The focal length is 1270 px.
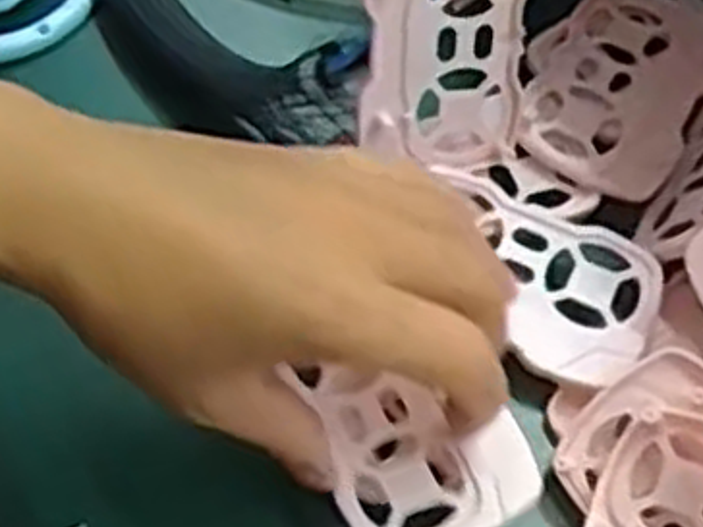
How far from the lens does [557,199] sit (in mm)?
431

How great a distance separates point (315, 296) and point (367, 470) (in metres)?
0.08

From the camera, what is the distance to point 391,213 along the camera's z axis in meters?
0.33

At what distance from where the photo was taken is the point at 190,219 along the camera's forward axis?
29.8cm

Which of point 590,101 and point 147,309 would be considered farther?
point 590,101

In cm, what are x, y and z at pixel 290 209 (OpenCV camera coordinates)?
(-1.5, -1.3, 30.3)

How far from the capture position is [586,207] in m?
0.43

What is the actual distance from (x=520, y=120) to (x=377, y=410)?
11.4 cm

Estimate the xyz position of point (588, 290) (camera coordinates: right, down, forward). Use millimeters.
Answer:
(74, 8, 409)

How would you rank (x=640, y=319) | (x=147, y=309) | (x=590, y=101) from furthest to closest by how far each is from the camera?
(x=590, y=101)
(x=640, y=319)
(x=147, y=309)

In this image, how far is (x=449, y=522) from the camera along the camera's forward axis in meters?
0.35

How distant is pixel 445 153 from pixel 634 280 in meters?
0.07

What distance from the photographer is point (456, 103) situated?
424 mm

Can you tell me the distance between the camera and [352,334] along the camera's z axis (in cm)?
30.7

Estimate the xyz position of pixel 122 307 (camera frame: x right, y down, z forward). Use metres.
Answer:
(-0.054, 0.011, 0.300)

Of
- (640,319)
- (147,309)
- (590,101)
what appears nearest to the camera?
(147,309)

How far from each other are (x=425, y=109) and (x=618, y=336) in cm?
9.7

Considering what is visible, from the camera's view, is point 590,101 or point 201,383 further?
point 590,101

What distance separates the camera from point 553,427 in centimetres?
39.0

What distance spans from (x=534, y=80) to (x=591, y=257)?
0.07 meters

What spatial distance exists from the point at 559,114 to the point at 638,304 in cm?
7.5

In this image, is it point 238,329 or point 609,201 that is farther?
point 609,201

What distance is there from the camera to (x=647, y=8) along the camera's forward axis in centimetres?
47.6
